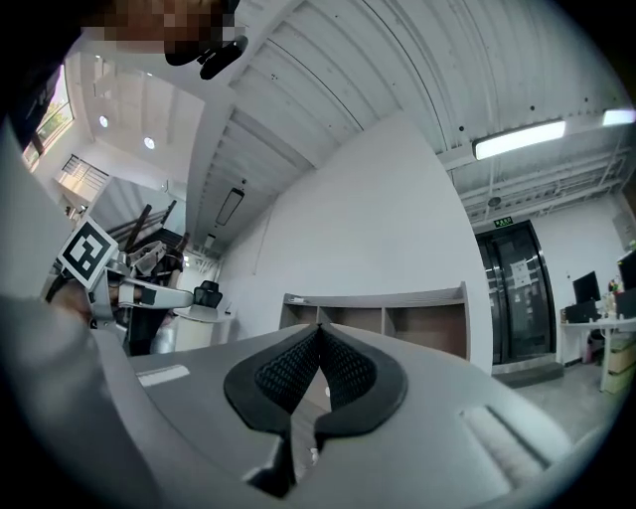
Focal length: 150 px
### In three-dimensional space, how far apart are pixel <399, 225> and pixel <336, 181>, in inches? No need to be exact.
30

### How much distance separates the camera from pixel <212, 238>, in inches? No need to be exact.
138

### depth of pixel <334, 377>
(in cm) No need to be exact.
8

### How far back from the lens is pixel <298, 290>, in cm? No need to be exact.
101

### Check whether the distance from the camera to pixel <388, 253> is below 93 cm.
yes

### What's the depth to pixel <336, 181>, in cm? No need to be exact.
120

